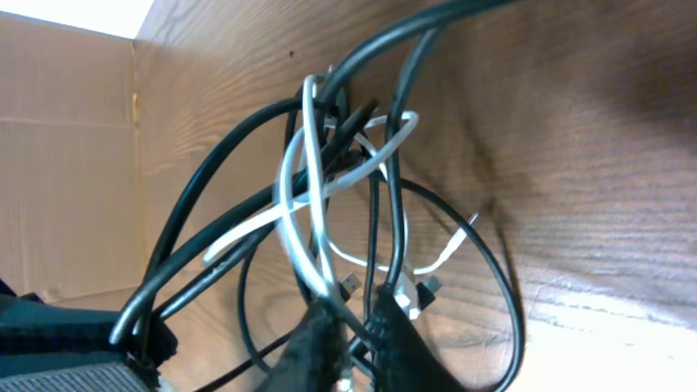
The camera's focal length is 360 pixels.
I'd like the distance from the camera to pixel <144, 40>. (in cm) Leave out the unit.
77.0
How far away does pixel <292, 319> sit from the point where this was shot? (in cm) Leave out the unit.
36.0
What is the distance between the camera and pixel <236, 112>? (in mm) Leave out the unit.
434
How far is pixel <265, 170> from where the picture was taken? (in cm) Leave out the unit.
38.5
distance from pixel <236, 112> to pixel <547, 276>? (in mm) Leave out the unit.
375
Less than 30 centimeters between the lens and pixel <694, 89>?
Yep.
